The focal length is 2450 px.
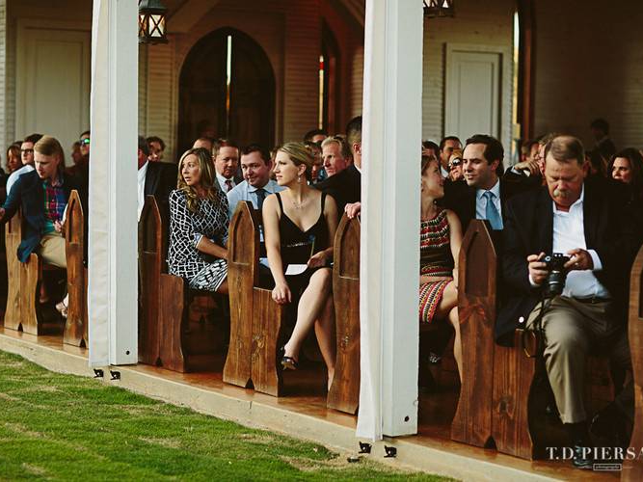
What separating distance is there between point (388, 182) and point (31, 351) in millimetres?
6565

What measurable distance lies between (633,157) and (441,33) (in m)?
16.7

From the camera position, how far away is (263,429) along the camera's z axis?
532 inches

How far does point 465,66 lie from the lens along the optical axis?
114 feet

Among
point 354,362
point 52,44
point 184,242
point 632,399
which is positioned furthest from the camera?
point 52,44

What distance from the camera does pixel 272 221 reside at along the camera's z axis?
49.3ft

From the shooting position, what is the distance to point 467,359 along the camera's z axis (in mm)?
11967

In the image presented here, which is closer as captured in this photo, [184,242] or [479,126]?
[184,242]

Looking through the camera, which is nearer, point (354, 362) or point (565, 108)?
point (354, 362)

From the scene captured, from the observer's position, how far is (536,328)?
1130cm

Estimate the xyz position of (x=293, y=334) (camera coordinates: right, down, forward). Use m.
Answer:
(-0.16, 0.54, 14.09)

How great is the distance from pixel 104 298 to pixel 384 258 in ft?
14.6

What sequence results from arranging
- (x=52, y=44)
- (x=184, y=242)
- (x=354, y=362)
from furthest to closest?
(x=52, y=44) > (x=184, y=242) > (x=354, y=362)

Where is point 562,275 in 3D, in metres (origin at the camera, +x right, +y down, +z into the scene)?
(1.10, 0.16, 11.21)

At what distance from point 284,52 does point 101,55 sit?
71.0 feet

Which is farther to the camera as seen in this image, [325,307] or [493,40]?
[493,40]

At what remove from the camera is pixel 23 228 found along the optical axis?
62.9 ft

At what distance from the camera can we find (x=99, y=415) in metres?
14.1

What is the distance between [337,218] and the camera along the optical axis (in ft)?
50.7

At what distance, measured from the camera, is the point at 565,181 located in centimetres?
1185

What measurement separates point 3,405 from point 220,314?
5.57 meters

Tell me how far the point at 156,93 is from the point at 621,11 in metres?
7.37

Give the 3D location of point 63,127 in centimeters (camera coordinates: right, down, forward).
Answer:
(-353, -155, 3344)
